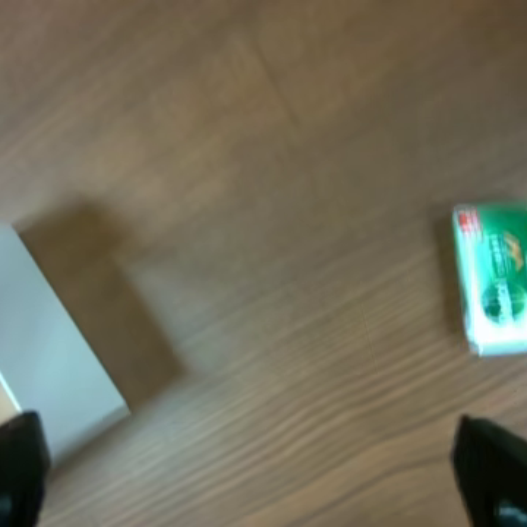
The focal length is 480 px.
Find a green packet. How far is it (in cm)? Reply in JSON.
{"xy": [510, 278], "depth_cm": 29.8}
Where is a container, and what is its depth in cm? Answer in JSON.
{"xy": [32, 330], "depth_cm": 34.7}
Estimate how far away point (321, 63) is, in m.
0.358
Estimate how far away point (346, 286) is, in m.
0.353
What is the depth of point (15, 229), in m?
0.414
